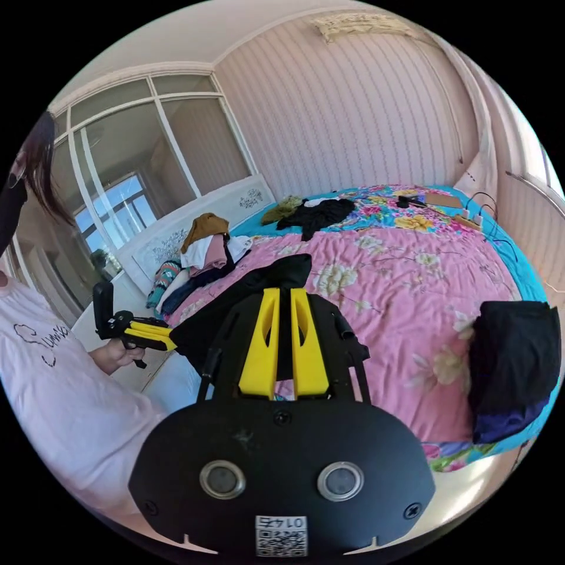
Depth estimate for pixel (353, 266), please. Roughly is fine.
0.52 meters
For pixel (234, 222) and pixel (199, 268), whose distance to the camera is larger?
Pixel (234, 222)
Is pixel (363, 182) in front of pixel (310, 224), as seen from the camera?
No
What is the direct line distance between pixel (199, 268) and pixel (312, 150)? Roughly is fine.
1.60 meters
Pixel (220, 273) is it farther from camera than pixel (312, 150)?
No
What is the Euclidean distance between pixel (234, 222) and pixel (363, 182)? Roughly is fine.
1.33 meters
